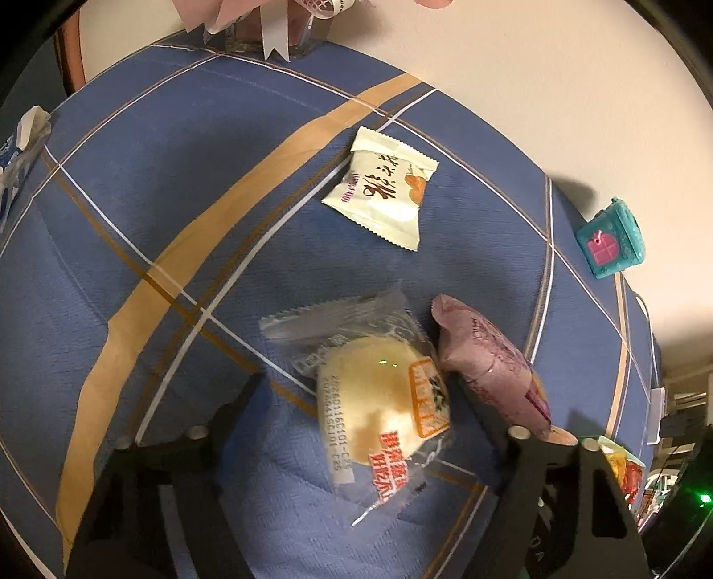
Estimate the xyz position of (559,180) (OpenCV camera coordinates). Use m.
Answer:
(0.290, -0.179, 0.278)

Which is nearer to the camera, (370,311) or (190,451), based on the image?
(190,451)

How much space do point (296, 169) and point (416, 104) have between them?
6.99 inches

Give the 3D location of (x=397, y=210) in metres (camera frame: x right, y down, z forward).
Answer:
(0.025, -0.056, 0.152)

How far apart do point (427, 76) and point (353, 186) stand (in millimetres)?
272

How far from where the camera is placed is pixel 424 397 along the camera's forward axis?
9.0 cm

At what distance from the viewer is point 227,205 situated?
0.459ft

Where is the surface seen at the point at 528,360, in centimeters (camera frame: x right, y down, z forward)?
(12.9, 4.1, 17.2)

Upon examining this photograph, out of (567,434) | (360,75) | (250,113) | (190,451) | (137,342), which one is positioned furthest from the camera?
(360,75)

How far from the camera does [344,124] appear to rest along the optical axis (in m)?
0.186

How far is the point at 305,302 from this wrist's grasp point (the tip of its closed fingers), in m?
0.045

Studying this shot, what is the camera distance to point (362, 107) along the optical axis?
0.201 meters

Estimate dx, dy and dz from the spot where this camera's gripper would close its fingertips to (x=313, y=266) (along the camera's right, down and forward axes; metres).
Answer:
(-0.022, -0.056, 0.014)

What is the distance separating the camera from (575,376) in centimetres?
18.6

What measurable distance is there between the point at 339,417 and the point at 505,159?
316mm

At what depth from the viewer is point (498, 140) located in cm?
26.0

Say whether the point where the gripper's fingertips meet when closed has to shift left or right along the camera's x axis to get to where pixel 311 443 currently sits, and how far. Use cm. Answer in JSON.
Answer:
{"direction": "left", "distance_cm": 2.1}

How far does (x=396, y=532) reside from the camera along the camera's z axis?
11.4 centimetres

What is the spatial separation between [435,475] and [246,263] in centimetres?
15.8

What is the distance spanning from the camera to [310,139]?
0.172 meters

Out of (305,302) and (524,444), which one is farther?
(305,302)

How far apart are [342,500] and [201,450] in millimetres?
86

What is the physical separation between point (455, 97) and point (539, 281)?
26.3cm

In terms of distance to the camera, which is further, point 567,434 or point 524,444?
point 567,434

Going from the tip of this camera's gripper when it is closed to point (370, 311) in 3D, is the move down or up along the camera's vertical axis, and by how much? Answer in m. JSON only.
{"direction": "up", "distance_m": 0.032}

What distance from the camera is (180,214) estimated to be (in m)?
0.130

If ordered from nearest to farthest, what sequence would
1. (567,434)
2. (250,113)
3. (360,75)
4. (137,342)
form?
(137,342), (567,434), (250,113), (360,75)
